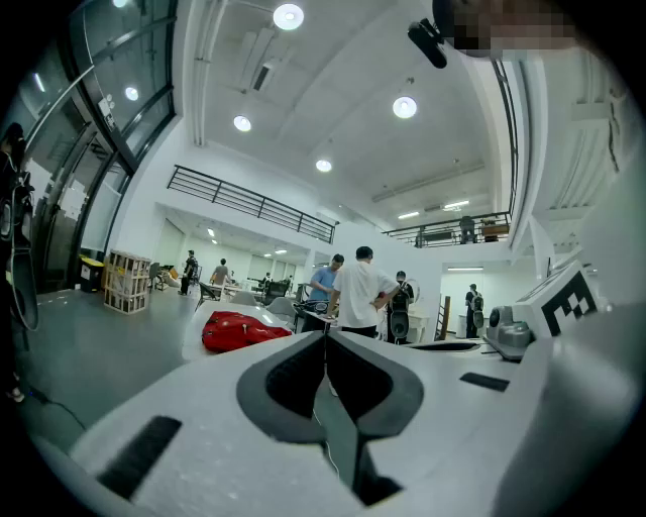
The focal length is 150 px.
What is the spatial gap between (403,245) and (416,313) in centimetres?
176.4

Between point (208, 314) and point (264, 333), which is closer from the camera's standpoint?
point (264, 333)

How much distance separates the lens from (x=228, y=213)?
4.159 metres

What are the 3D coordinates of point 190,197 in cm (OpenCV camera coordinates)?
(-391.1, -178.3, 348.6)

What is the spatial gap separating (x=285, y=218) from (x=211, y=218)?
8.079ft

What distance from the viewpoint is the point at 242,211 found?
4432mm

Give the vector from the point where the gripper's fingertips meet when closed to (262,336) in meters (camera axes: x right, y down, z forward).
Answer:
(-0.299, 0.332, 0.555)

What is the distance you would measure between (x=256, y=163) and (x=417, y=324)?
6830 millimetres

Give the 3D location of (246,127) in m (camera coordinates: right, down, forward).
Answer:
(-2.169, -3.716, 3.294)

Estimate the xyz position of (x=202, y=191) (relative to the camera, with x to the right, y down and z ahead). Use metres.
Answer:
(-3.668, -2.025, 3.718)

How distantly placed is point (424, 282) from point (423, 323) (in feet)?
3.198

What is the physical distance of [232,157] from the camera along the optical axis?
4305 mm

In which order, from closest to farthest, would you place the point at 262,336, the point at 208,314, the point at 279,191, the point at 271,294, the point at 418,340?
1. the point at 262,336
2. the point at 208,314
3. the point at 418,340
4. the point at 271,294
5. the point at 279,191

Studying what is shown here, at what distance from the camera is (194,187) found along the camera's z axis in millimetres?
3609

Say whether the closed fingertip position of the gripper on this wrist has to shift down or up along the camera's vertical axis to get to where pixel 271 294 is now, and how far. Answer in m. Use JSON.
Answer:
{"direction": "down", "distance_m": 0.823}

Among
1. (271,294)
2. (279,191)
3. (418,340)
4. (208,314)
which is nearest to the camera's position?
(208,314)

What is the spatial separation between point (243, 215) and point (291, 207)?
1.770m

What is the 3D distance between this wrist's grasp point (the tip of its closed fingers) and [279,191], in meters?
6.032

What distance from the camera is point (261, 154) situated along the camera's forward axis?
15.356 feet

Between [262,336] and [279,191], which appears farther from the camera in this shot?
[279,191]

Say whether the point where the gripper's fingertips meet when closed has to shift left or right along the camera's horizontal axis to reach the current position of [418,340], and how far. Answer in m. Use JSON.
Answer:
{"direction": "right", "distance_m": 1.897}

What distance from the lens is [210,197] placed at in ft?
12.884

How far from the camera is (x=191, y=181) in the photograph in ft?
11.573

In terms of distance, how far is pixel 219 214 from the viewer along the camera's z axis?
4.004 m

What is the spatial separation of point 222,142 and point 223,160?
0.618 meters

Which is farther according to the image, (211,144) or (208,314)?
(211,144)

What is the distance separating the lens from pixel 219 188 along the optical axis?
4.031m
